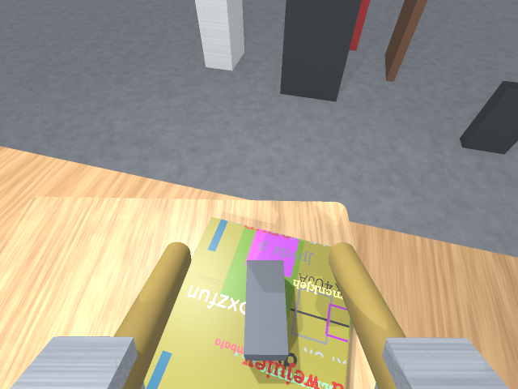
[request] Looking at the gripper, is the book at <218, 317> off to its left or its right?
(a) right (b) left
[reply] b
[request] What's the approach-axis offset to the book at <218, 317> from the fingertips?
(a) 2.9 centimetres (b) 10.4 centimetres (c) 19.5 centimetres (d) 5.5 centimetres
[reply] d
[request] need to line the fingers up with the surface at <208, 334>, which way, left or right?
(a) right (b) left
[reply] b
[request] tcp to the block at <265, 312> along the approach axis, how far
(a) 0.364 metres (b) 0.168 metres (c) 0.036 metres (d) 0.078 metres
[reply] c
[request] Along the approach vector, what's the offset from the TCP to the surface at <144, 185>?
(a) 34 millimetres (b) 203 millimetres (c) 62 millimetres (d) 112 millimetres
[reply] b
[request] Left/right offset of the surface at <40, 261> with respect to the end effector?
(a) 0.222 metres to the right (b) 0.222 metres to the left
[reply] b
